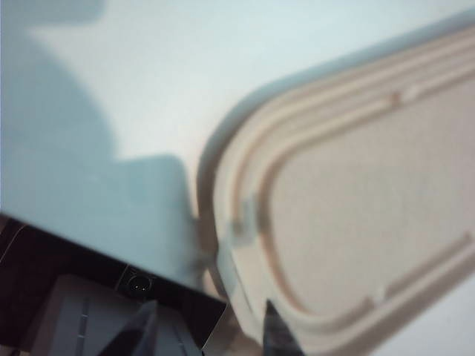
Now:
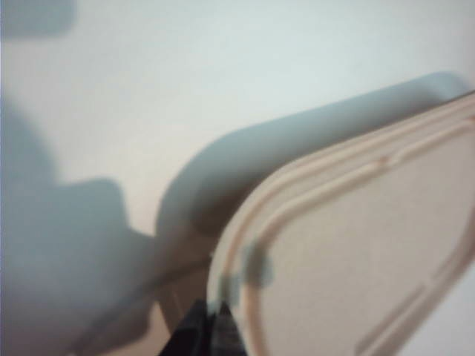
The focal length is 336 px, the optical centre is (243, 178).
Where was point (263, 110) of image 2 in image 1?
[344, 49]
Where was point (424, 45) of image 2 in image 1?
out of view
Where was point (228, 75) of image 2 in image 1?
[315, 13]
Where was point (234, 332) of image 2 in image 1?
on the gripper
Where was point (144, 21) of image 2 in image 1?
out of view
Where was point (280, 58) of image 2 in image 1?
out of view
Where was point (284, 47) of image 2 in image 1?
out of view
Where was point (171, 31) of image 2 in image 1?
out of view
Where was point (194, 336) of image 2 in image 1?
on the gripper
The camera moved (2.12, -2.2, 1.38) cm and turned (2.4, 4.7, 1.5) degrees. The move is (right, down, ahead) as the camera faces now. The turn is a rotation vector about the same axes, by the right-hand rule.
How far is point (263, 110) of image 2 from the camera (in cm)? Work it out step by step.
Same point in image 1: (344, 49)
Lens distortion: small
Without the rotation = (344, 49) rotated by (-2.4, -4.7, -1.5) degrees = (310, 65)
Disparity in x = 310 - 263 = 47 px
Pixels from centre = 310 - 243 = 67 px
Depth = (focal length * move right - pixels from centre * move ahead) / disparity = (336 * 2.12 - 67 * 1.38) / 47 = (712.32 - 92.46) / 47 = 619.86 / 47 = 13.2 cm
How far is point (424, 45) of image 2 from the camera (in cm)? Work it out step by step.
Same point in image 1: out of view, so can't triangulate
Depth by eye ≈ 16.5 cm
